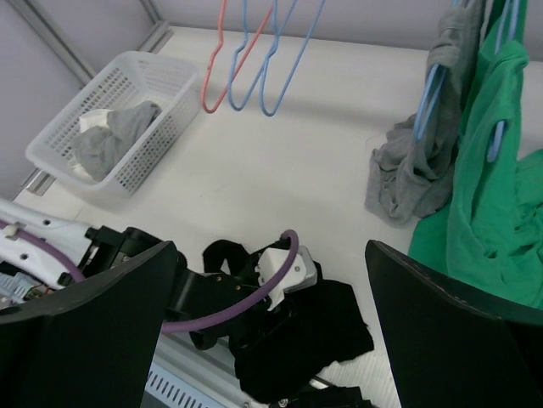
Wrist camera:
distance from camera to the black garment at (323,331) (cm): 47
fingertip-to-grey garment at (410,183) lateral offset (cm; count right as positive): +21
remaining end effector advance to the grey garment at (410,183) (cm): 27
the cloth at (490,242) sideways distance from gripper (cm; positive means right): +30
the cloth at (490,242) depth (from camera) (cm): 44
